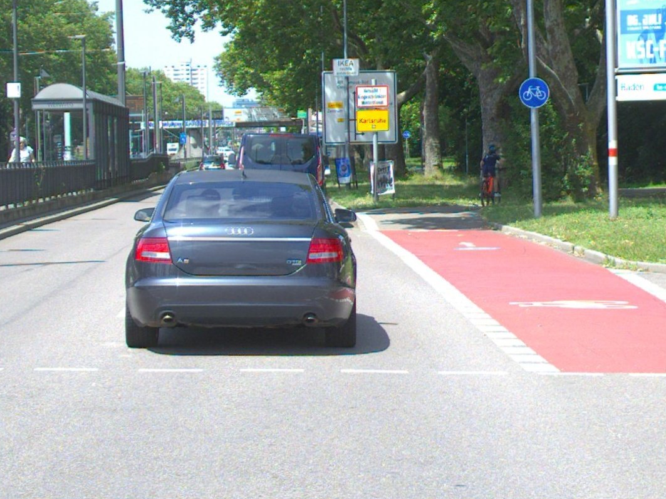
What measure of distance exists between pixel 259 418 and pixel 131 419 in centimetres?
75

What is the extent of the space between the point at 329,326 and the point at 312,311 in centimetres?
31

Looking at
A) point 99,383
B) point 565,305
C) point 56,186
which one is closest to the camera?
point 99,383

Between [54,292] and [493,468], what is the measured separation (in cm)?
1322

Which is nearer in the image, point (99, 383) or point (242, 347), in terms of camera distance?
point (99, 383)

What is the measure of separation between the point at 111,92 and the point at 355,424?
54143mm

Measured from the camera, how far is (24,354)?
16.4 metres

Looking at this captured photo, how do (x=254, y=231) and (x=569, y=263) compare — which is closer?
(x=254, y=231)

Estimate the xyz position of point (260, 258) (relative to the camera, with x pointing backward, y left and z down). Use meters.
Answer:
(-15.80, 0.53, 0.07)

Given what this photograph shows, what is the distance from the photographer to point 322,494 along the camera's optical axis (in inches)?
382

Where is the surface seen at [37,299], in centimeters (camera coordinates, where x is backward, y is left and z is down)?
(-2232, 305, 51)

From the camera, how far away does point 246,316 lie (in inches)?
630

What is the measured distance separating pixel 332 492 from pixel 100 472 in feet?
4.31

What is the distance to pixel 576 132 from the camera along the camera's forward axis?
161 ft

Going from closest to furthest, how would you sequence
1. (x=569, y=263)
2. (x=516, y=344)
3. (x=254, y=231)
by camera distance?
(x=254, y=231) → (x=516, y=344) → (x=569, y=263)

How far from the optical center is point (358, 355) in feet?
53.9

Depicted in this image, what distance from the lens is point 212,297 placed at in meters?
16.0

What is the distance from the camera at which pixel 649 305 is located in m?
22.1

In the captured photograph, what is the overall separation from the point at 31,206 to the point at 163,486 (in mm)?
33861

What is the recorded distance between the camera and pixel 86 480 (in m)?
10.1

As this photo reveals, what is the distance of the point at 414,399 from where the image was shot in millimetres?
13628

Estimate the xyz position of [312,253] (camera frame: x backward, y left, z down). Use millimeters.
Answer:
(-16039, 151, 33)

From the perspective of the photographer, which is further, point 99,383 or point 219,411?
point 99,383
